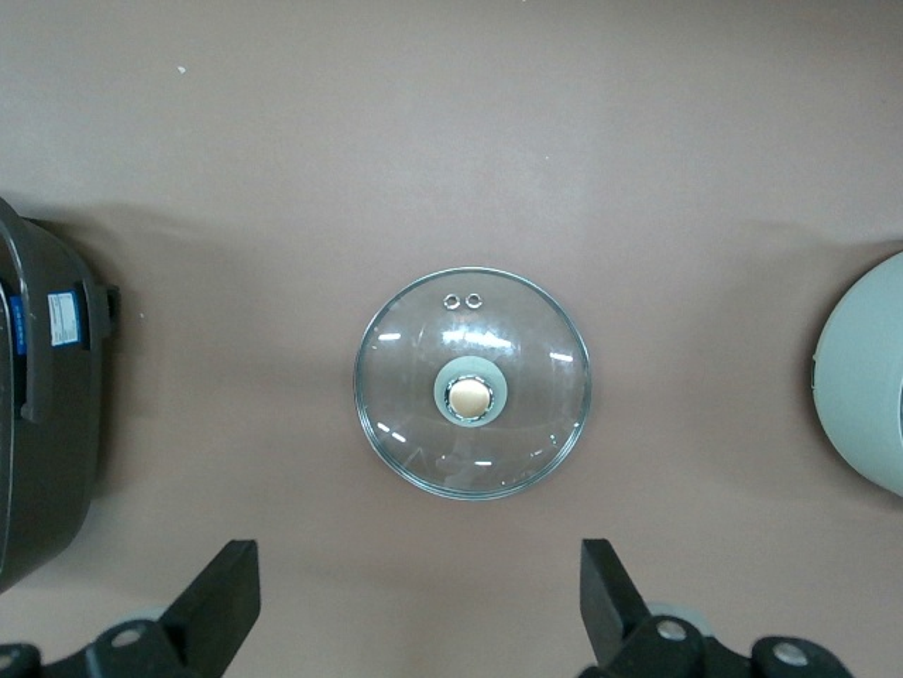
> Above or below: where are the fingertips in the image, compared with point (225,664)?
Above
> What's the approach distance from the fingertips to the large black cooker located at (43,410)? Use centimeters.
24.6 centimeters
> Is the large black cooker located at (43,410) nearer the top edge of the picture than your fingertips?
Yes
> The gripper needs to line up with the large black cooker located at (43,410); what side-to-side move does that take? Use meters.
Left: 0.303 meters
